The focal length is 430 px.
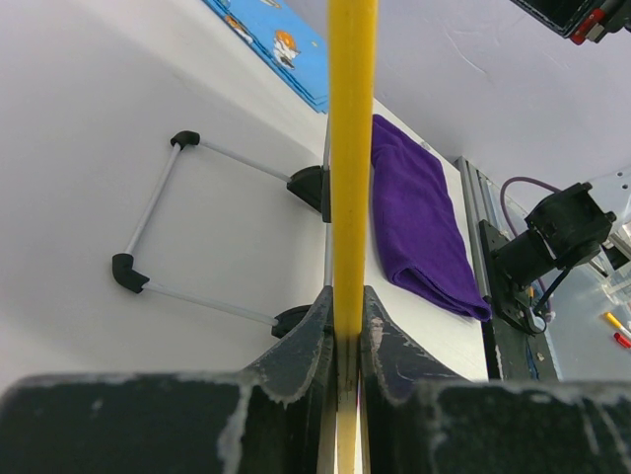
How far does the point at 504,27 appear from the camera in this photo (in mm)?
657

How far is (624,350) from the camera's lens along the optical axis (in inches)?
27.93

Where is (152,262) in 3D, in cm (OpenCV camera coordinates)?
(-9.8, 1.5, 26.8)

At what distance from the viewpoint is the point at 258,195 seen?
1.205 ft

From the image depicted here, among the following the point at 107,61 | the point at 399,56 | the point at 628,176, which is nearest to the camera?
the point at 107,61

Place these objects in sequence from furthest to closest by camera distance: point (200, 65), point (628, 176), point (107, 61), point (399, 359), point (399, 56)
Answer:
point (399, 56), point (628, 176), point (200, 65), point (107, 61), point (399, 359)

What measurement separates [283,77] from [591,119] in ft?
1.861

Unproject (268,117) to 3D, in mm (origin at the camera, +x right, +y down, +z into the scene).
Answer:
(-48, -126, 454)

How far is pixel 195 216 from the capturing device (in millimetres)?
311

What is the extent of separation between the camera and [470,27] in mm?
668

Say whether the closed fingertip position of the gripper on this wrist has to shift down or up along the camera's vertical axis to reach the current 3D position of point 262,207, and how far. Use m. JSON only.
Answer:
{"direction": "up", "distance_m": 0.043}

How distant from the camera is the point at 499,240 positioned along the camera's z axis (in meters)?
0.627

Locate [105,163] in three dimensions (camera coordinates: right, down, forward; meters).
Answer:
(-0.137, -0.048, 0.293)

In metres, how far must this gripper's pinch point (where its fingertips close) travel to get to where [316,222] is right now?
0.247

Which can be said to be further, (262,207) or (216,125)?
(216,125)

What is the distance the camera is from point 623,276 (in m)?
0.844

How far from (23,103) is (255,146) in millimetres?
178

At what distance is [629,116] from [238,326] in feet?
2.582

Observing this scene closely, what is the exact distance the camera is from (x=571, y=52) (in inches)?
25.96

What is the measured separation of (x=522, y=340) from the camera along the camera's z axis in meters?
0.493

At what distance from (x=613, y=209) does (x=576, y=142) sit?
347 millimetres

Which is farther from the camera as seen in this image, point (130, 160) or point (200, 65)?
point (200, 65)

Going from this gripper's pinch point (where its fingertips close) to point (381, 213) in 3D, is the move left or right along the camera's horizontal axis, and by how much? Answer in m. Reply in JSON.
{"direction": "right", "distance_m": 0.058}

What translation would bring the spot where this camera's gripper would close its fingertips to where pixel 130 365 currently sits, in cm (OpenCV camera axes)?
(-10.5, 4.6, 7.5)

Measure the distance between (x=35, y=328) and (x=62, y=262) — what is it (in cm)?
4.0

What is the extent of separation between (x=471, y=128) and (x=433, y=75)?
12.6 centimetres

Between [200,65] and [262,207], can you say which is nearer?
[262,207]
